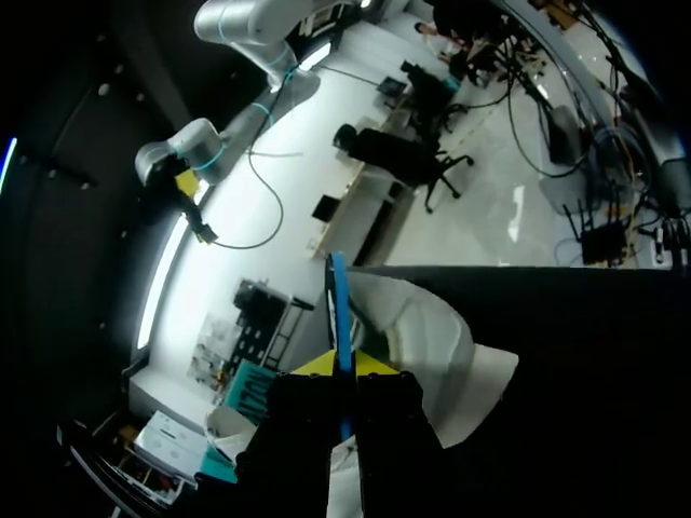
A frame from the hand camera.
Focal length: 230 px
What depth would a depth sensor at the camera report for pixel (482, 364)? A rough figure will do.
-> 0.1 m.
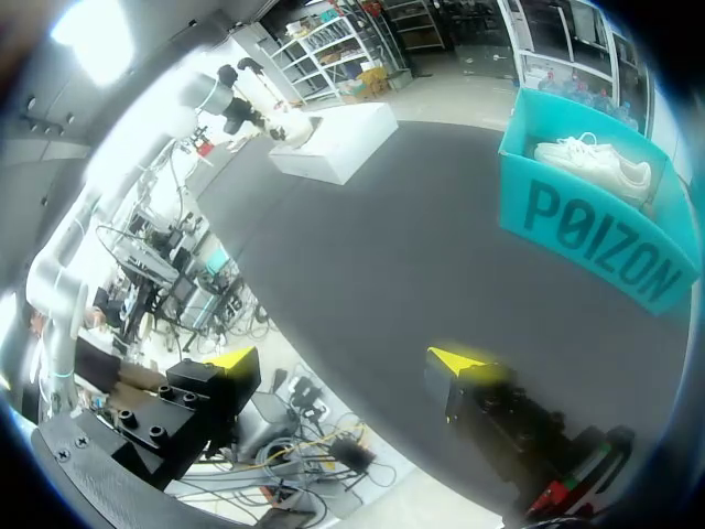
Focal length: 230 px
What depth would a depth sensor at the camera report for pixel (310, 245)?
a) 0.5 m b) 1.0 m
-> a)
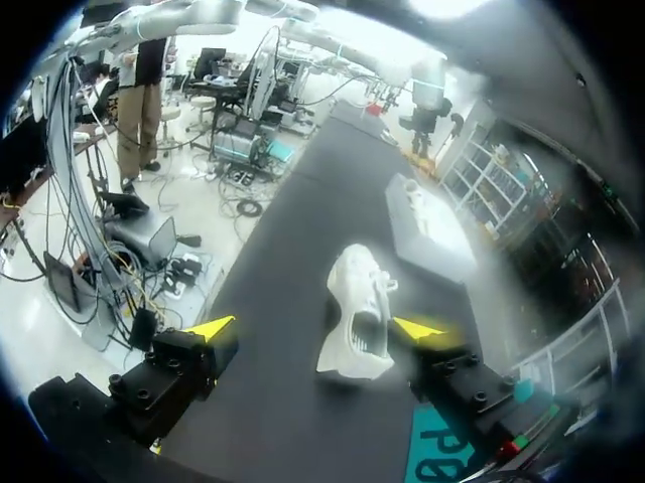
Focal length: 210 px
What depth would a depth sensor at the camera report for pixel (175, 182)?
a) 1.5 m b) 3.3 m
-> a)
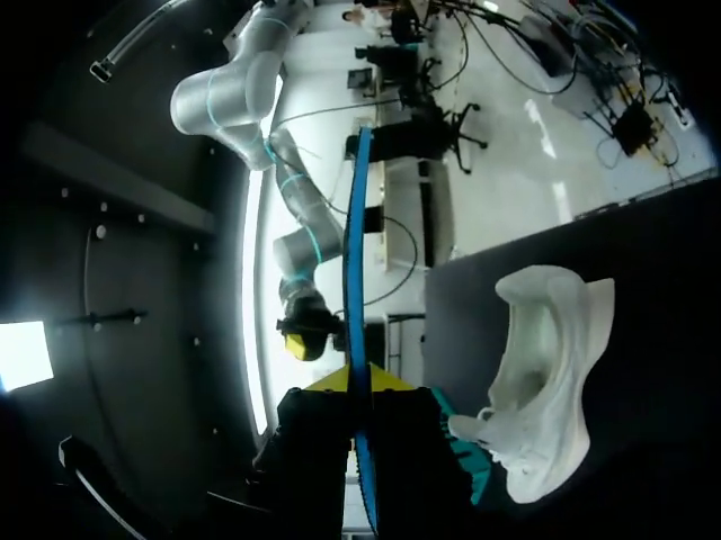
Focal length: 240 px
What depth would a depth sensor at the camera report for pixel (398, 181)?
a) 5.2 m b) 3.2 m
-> b)
